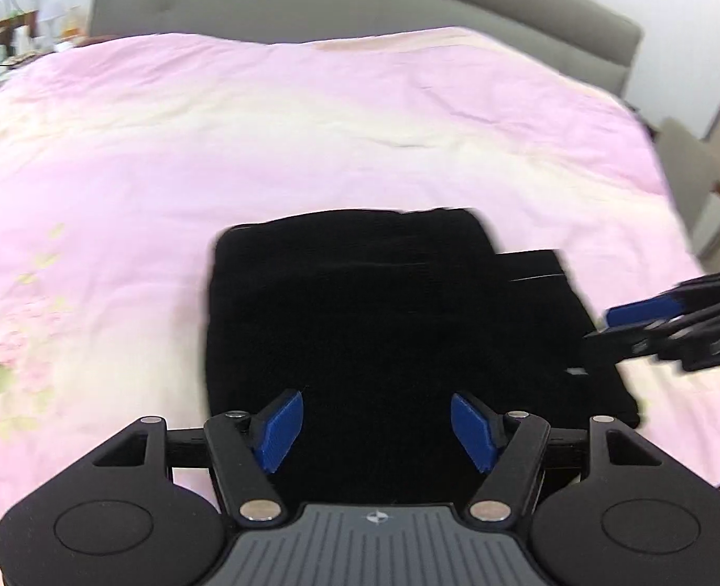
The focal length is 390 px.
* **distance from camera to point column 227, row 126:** 518 millimetres
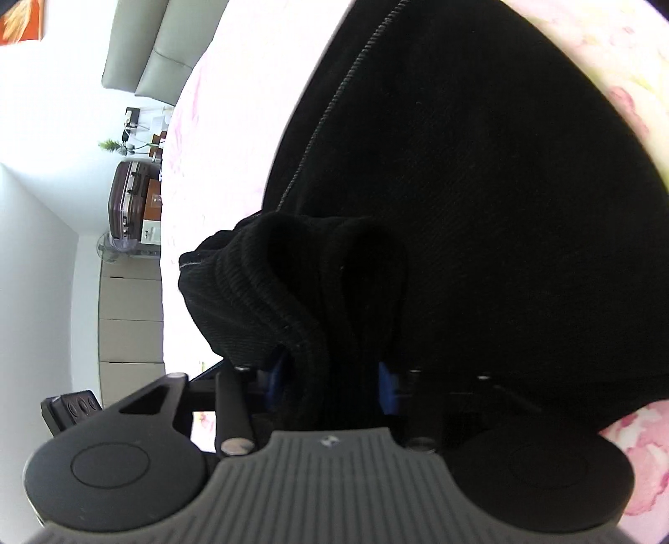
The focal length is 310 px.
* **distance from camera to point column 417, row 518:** 36 millimetres
